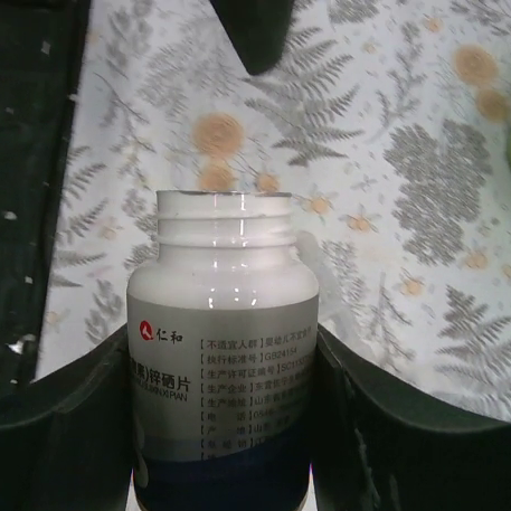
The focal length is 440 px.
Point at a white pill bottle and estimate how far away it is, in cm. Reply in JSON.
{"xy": [221, 324], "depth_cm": 9.5}
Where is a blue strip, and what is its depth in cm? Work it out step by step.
Location: (239, 492)
Opposite edges: (145, 508), (308, 466)
Size in pixels = sqrt((308 - 145)^2 + (508 - 466)^2) = 168 px
Real size ≈ 4.3 cm
Distance = focal length * real size / size in pixels = 440 * 4.3 / 168 = 11.3 cm
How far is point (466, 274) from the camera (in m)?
0.335
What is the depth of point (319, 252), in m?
0.331
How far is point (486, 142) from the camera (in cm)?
36.3
